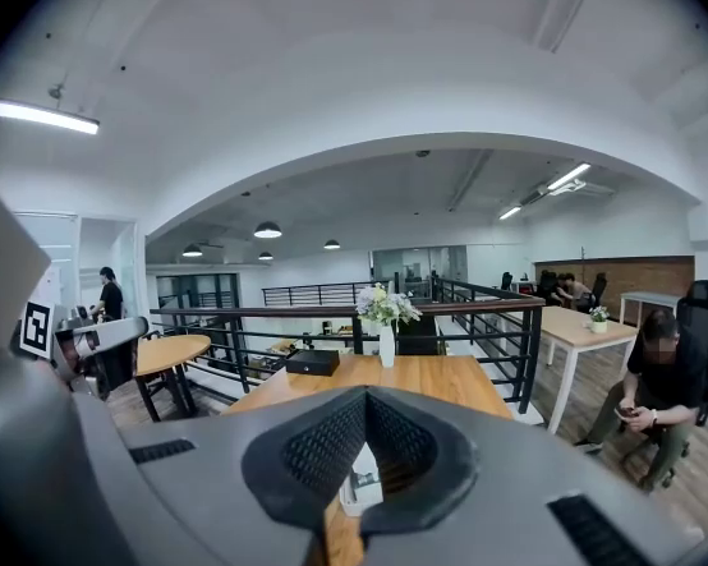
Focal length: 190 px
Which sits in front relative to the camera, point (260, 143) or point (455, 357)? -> Point (455, 357)
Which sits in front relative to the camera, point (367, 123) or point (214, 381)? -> Point (367, 123)
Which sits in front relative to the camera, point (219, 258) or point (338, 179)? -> Point (338, 179)
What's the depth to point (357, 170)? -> About 4.01m
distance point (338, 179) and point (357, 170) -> About 0.57m
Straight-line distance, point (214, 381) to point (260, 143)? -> About 2.63m
